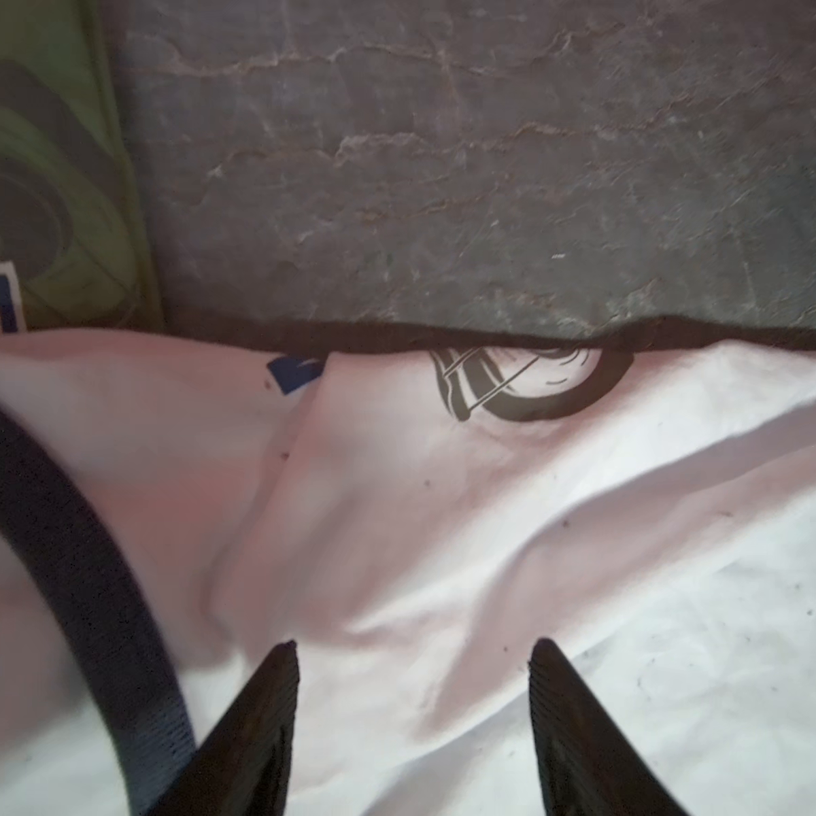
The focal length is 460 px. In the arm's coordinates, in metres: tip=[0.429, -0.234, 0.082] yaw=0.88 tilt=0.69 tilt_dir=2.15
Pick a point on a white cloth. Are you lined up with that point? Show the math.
White cloth: at (765, 534)
Spot straight below the gripper: (361, 598)
Error right in the image: about 0.174 m
Error up in the image: about 0.018 m
Image right, in the arm's axes = (cos(yaw), sin(yaw)) = (cos(0.88), sin(0.88)) = (0.637, 0.771)
Image up, in the arm's axes = (-sin(yaw), cos(yaw)) = (-0.771, 0.637)
Move = error right * image right + error up * image up = 0.174 * (0.637, 0.771) + 0.018 * (-0.771, 0.637) = (0.097, 0.146) m
Goal = tip + move = (0.429, -0.234) + (0.097, 0.146) = (0.526, -0.088) m
Length of the move = sqrt(0.097^2 + 0.146^2) = 0.175 m
Lined up (within 0.02 m)? 0.175 >= 0.02, so no
